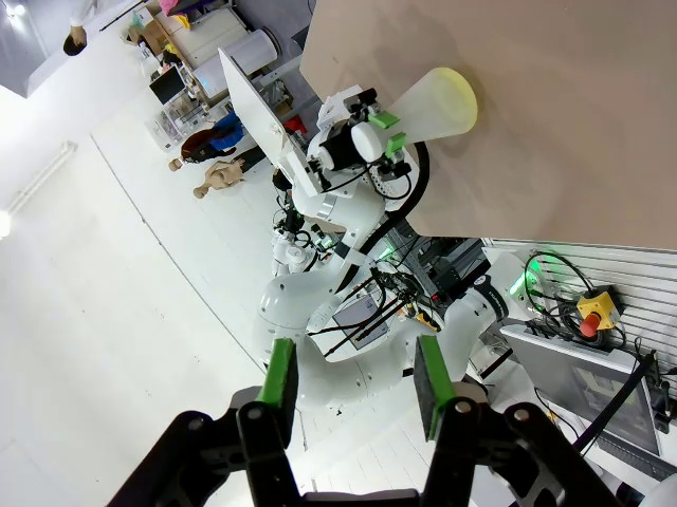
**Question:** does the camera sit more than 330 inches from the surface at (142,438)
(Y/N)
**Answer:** N

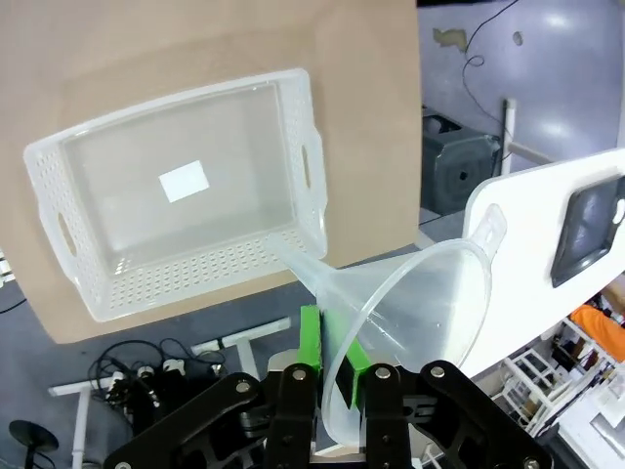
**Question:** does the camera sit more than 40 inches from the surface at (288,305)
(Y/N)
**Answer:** Y

